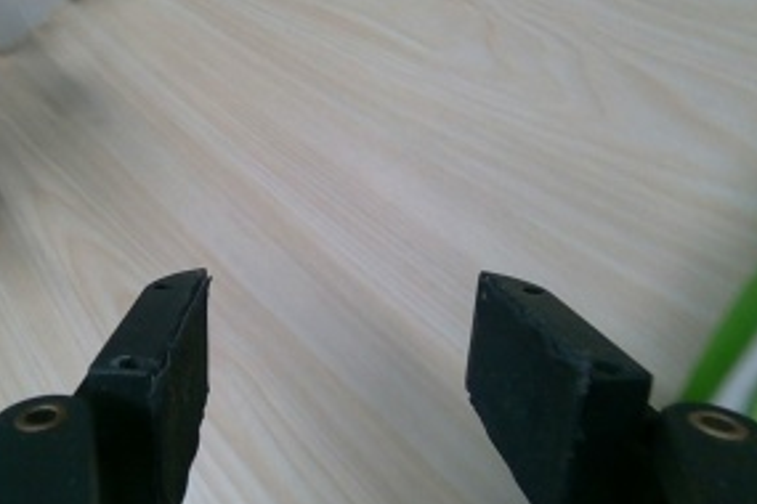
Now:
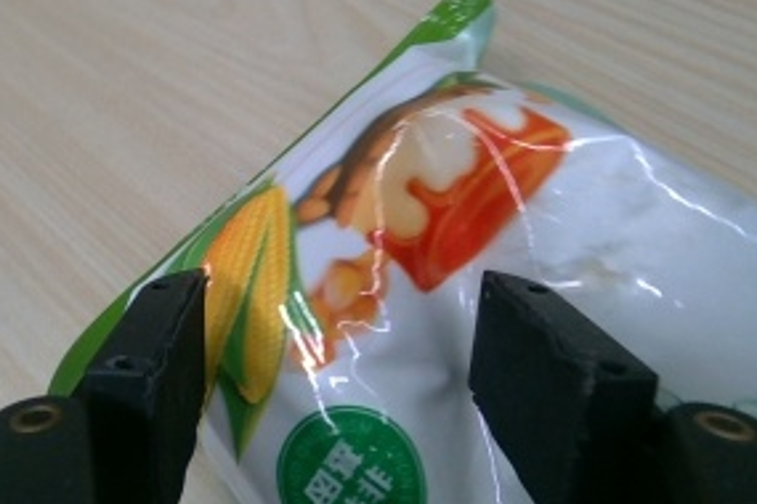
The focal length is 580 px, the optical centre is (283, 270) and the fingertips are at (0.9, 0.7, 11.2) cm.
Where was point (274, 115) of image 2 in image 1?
[566, 168]
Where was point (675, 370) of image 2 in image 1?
out of view
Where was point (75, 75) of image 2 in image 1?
[365, 133]
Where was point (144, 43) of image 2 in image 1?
[427, 105]
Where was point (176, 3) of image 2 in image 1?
[453, 69]
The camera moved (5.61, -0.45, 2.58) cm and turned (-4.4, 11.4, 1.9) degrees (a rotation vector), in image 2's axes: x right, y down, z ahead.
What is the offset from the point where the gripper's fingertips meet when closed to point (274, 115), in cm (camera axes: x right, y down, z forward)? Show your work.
In image 1: (566, 168)
Lens distortion: small
With the camera's turn undone = (566, 168) rotated by (4.4, -11.4, -1.9) degrees = (434, 123)
Parallax in x = 434 - 274 = 160 px
Pixels from centre = 434 - 283 = 151 px
Depth = (focal length * move right - pixels from centre * move ahead) / parallax = (580 * 5.61 - 151 * 2.58) / 160 = (3253.8 - 389.58) / 160 = 2864.22 / 160 = 17.9 cm
Right of the camera = (x - centre x) * depth / focal length = (274 - 283) * 17.9 / 580 = -0.3 cm
Down from the camera = (y - centre y) * depth / focal length = (115 - 270) * 17.9 / 580 = -4.8 cm
Offset = (right, down, depth) - fingertips = (-0.3, -4.8, 17.9) - (0.9, 0.7, 11.2) = (-1.2, -5.5, 6.7) cm
Between the fingers? no
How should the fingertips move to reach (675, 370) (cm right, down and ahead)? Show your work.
In image 1: out of view, so can't triangulate
Depth by eye: about 10.5 cm
Right of the camera = (x - centre x) * depth / focal length = (675 - 283) * 10.5 / 580 = 7.1 cm
Down from the camera = (y - centre y) * depth / focal length = (370 - 270) * 10.5 / 580 = 1.8 cm
Offset = (right, down, depth) - fingertips = (7.1, 1.8, 10.5) - (0.9, 0.7, 11.2) = (6.2, 1.1, -0.7) cm
Between the fingers? no
